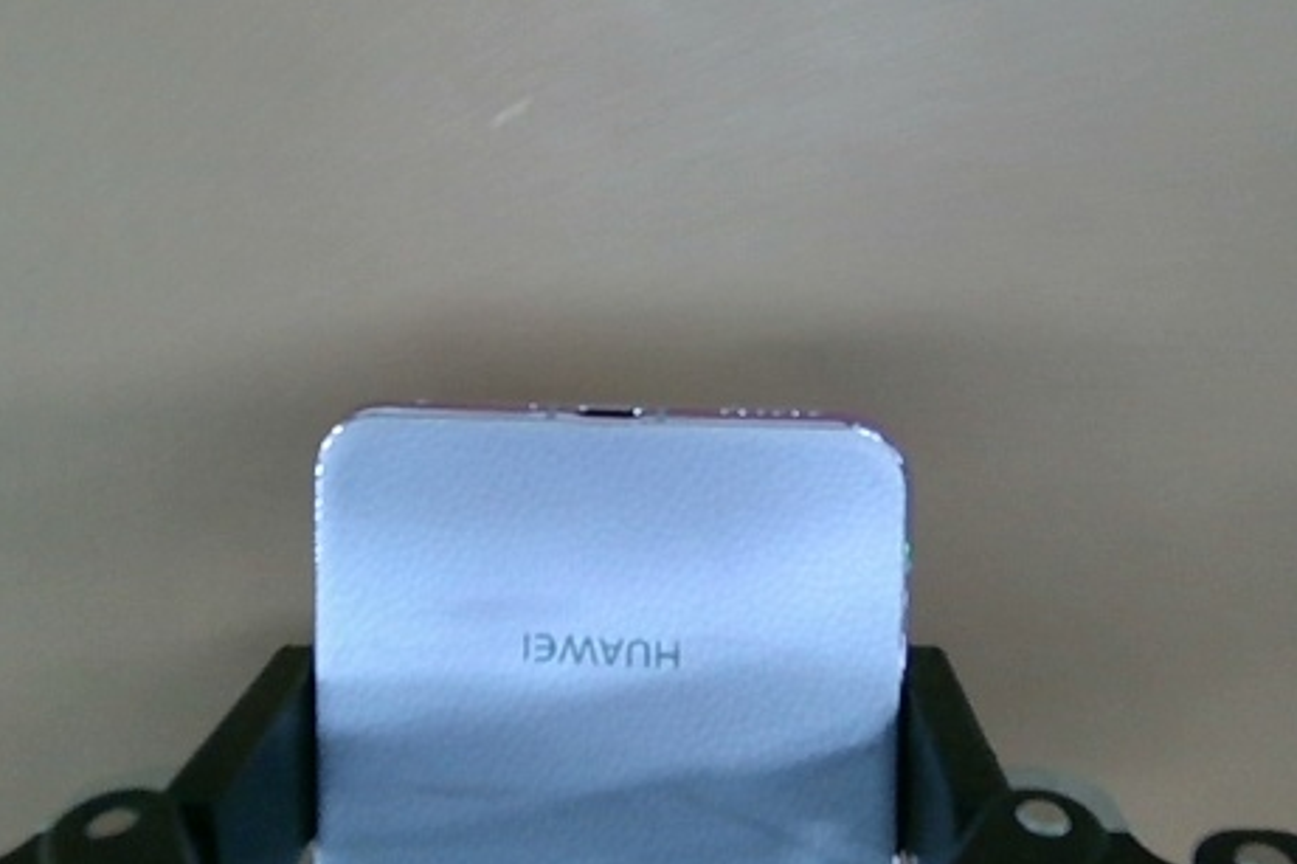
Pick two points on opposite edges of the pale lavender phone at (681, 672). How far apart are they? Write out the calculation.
True span ≈ 7.5 cm
Edge pixels: (319, 672), (901, 672)
Span in pixels = 901 − 319 = 582 px
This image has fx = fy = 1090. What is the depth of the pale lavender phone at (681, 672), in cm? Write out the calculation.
Distance from the camera = focal length × true span ÷ span in pixels = 1090 × 7.5 ÷ 582 = 14.0 cm
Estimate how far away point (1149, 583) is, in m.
0.212
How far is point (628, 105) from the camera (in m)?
0.203
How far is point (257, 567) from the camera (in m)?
0.207
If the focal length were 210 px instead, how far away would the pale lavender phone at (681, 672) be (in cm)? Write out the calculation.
Distance from the camera = focal length × true span ÷ span in pixels = 210 × 7.5 ÷ 582 = 2.7 cm
